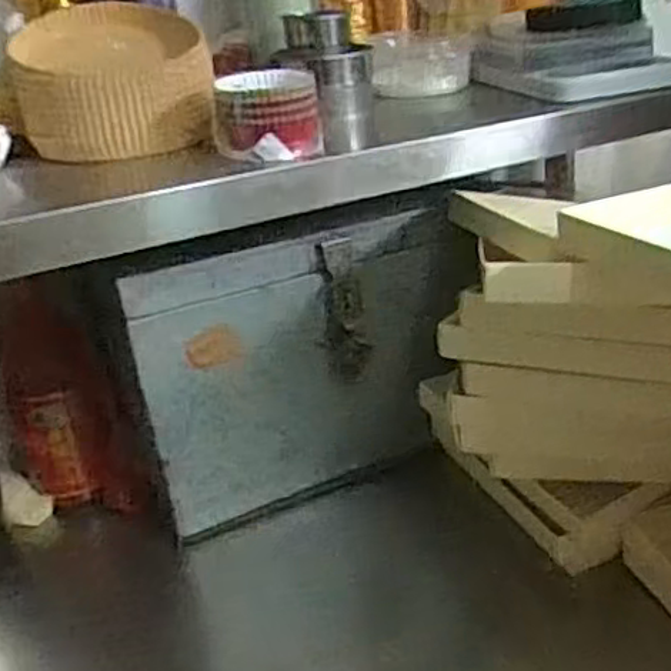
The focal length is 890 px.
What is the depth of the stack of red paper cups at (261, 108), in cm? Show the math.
Edge pixels: (212, 114), (319, 114)
Physical size ≈ 8.1 cm
Size in the image = 319 − 212 = 107 px
Distance from the camera = focal length × physical size ÷ size in the image = 890 × 8.1 ÷ 107 = 67.4 cm
